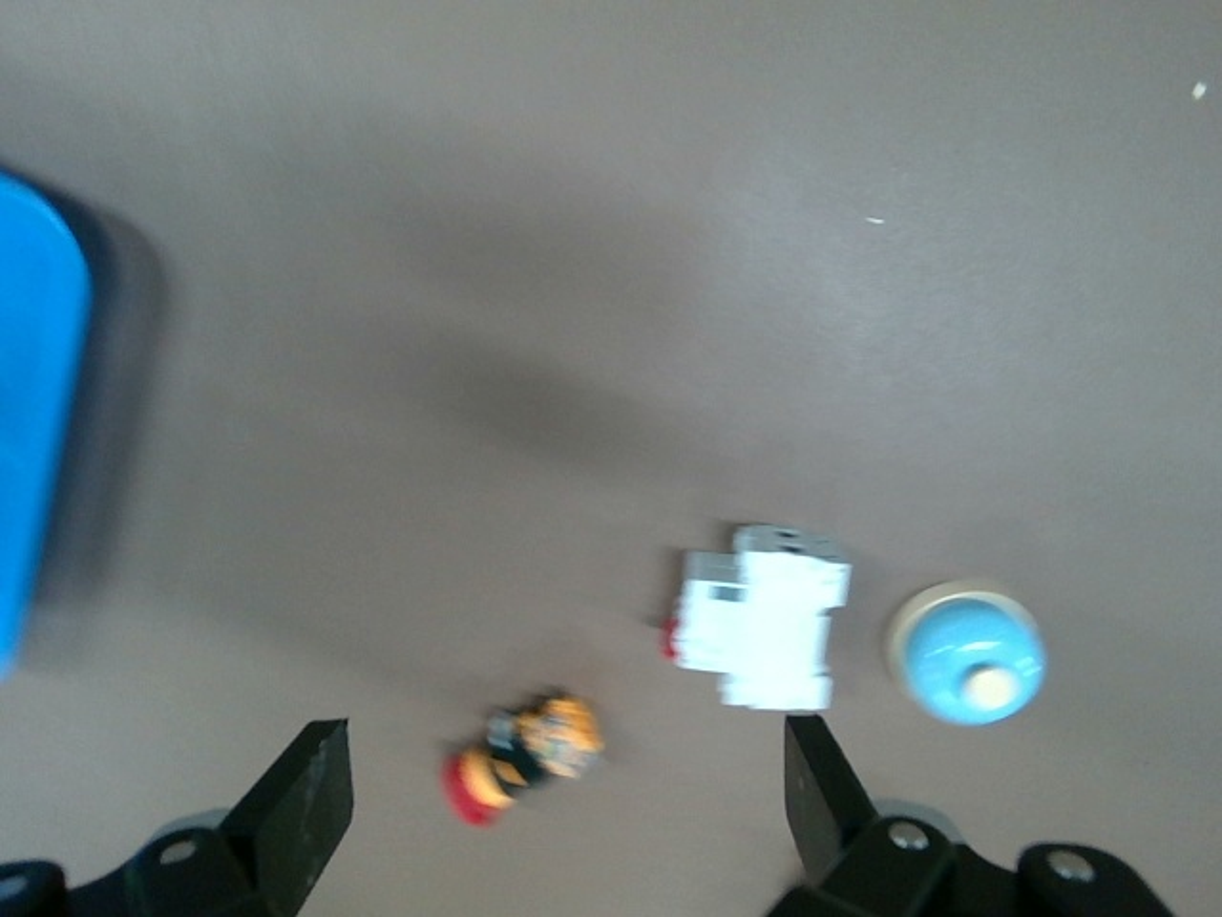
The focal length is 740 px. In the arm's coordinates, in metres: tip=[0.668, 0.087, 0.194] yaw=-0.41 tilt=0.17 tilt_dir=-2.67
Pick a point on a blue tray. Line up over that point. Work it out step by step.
Blue tray: at (44, 276)
Spot straight below the gripper: (633, 485)
Error right in the image ≈ -0.281 m
Error up in the image ≈ 0.102 m
Image right, in the arm's axes = (cos(yaw), sin(yaw)) = (cos(-0.41), sin(-0.41)) = (0.917, -0.399)
Image up, in the arm's axes = (-sin(yaw), cos(yaw)) = (0.399, 0.917)
Move = error right * image right + error up * image up = -0.281 * (0.917, -0.399) + 0.102 * (0.399, 0.917) = (-0.217, 0.206) m
New position = tip + move = (0.668, 0.087) + (-0.217, 0.206) = (0.451, 0.293) m
Length of the move = sqrt((-0.217)^2 + 0.206^2) = 0.299 m
Lined up to begin with (within 0.02 m)? 0.299 >= 0.02, so no
